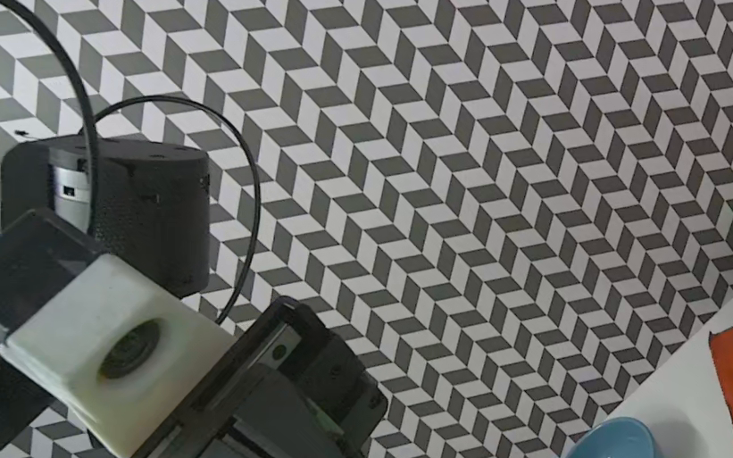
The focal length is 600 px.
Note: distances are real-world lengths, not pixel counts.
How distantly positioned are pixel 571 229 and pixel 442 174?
0.142 m

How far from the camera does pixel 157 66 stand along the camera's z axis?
1.863 ft

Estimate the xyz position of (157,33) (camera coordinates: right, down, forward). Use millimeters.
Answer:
(-158, -148, 560)

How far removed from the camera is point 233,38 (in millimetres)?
556

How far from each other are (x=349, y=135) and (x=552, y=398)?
34.1cm

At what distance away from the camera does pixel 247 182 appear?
589 millimetres

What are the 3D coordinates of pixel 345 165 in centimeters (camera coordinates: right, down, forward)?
(-1.1, -5.3, 57.9)

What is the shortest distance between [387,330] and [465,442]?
15.4 centimetres

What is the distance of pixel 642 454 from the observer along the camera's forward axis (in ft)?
1.539

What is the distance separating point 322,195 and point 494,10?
8.80 inches

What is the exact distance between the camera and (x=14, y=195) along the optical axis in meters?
0.295

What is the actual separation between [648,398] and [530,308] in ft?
0.480

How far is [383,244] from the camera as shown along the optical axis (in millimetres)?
597

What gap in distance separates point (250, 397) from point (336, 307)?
15.19 inches

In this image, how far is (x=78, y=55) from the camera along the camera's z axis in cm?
57.2

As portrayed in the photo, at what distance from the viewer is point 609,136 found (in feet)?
1.809

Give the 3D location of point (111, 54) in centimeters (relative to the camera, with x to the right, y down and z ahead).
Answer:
(-19.4, -13.1, 56.8)

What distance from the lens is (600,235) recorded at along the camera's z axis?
580 millimetres
